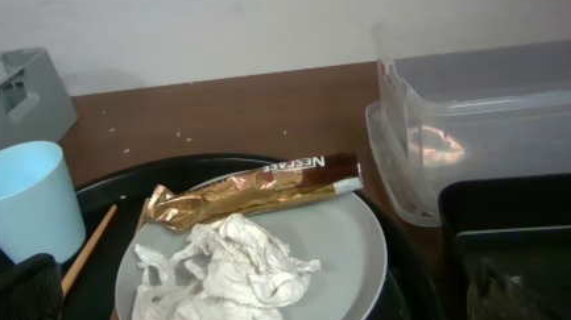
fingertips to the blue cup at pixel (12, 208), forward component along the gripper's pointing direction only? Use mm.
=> 171 mm
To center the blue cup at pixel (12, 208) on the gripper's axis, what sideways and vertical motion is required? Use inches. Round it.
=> Left: 7 in, then down: 4 in
